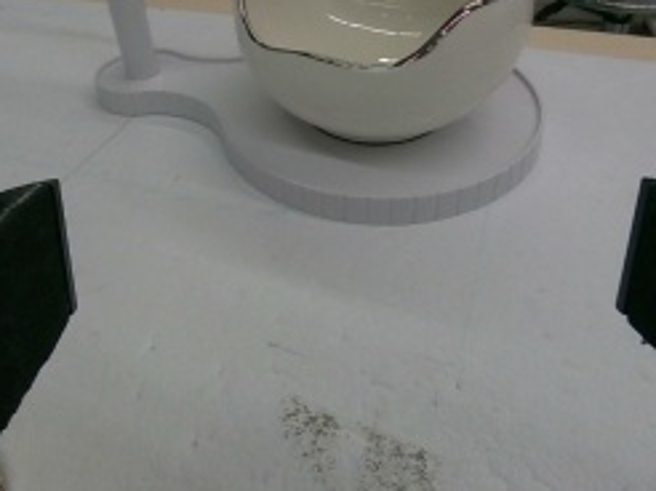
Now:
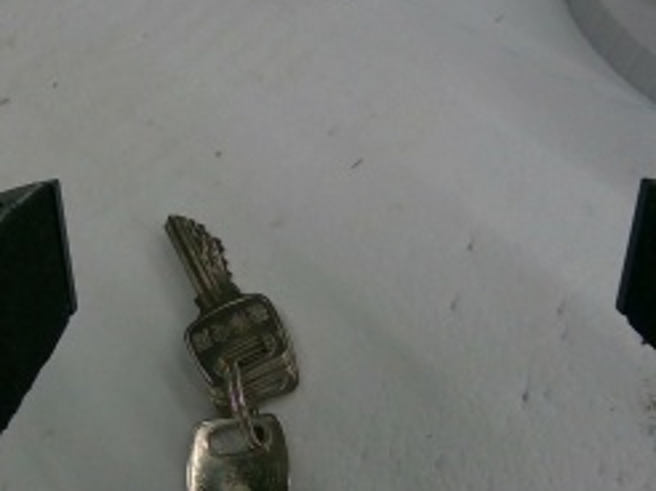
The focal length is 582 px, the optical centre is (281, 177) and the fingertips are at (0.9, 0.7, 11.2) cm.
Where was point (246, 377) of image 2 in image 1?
out of view
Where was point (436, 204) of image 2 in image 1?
[126, 323]
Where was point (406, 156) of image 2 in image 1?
[103, 294]
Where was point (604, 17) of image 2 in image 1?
[242, 158]
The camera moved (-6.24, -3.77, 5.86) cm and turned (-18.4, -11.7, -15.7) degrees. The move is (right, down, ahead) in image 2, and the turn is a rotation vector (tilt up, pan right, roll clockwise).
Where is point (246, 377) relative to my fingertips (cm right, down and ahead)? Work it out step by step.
Match in image 1: out of view, so can't triangulate
Estimated depth ≈ 14.1 cm
Right of the camera = (x - centre x) × depth / focal length = (246 - 281) × 14.1 / 582 = -0.8 cm
Down from the camera = (y - centre y) × depth / focal length = (377 - 177) × 14.1 / 582 = 4.8 cm
Offset = (right, down, depth) - fingertips = (-0.8, 4.8, 14.1) - (0.9, 0.7, 11.2) = (-1.7, 4.1, 2.9) cm
Between the fingers? no
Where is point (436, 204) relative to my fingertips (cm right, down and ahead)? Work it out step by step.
Match in image 1: (126, 323)
Lens distortion: small
Corrected for the turn = (126, 323) rotated by (18.4, 11.7, 15.7) degrees = (243, 104)
Shift in x = 243 - 436 = -193 px
Pixels from centre = 243 - 281 = -38 px
Depth = (focal length × move right - pixels from centre × move ahead) / shift = (582 × (-6.24) - (-38) × 5.86) / (-193) = (-3631.68 - (-222.68)) / (-193) = -3409 / (-193) = 17.7 cm
Right of the camera = (x - centre x) × depth / focal length = (436 - 281) × 17.7 / 582 = 4.7 cm
Down from the camera = (y - centre y) × depth / focal length = (204 - 177) × 17.7 / 582 = 0.8 cm
Offset = (right, down, depth) - fingertips = (4.7, 0.8, 17.7) - (0.9, 0.7, 11.2) = (3.8, 0.1, 6.5) cm
Between the fingers? no
